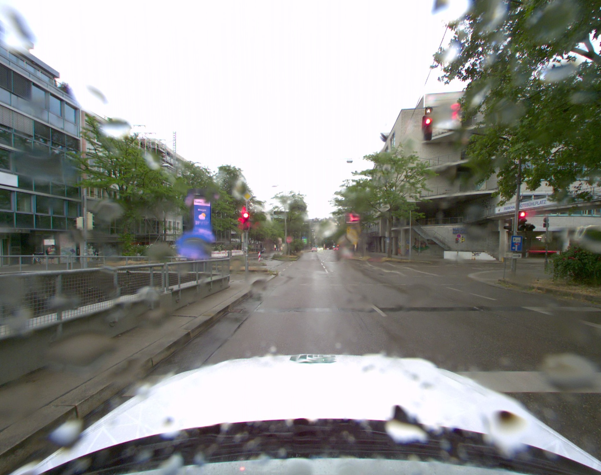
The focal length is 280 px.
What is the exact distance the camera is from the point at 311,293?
388 inches

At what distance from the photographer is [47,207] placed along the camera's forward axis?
29.6 meters

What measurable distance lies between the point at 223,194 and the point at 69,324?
6357cm

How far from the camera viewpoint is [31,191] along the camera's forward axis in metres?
24.2

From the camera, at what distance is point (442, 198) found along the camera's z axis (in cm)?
4046

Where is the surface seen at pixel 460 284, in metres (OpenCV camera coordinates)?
(6.91, 2.02, 11.71)

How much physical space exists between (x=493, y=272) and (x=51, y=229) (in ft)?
119

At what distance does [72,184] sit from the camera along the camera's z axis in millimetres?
25695

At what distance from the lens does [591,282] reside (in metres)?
9.42

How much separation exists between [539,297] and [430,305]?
4158 millimetres

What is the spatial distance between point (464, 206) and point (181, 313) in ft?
158

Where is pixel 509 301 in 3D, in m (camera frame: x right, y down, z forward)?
(6.16, 1.85, 7.95)

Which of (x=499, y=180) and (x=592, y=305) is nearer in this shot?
(x=592, y=305)

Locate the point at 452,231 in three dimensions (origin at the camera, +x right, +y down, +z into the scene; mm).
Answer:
(21461, -816, 38675)

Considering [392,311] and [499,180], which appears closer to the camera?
[392,311]

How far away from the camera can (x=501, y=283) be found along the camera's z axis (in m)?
11.7

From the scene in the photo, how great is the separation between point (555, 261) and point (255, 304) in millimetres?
11402

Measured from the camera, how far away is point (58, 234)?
27.2 m

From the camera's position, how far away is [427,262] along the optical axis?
30.5 meters

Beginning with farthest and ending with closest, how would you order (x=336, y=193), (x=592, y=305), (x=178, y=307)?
(x=336, y=193), (x=592, y=305), (x=178, y=307)

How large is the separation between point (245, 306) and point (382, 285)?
6541 mm

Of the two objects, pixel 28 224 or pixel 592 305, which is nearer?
pixel 592 305

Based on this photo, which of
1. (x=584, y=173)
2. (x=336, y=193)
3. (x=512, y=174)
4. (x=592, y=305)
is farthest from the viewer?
(x=336, y=193)
